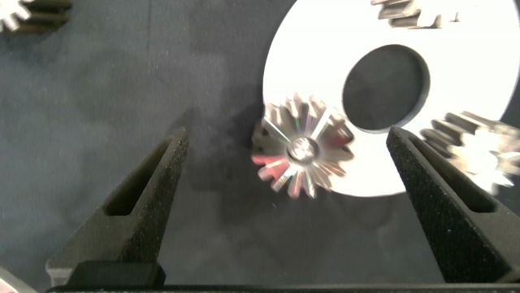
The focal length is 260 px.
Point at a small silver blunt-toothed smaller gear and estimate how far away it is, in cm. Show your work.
Pixel: (302, 134)
Edge pixels: (255, 127), (338, 162)
Span in the image = sqrt((338 - 255)^2 + (162 - 127)^2) = 90 px
Physical span ≈ 4.7 cm
Distance = focal length * physical span / span in the image = 260 * 4.7 / 90 = 13.6 cm
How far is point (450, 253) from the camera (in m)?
0.08
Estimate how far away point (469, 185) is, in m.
0.09
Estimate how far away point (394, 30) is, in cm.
13.6
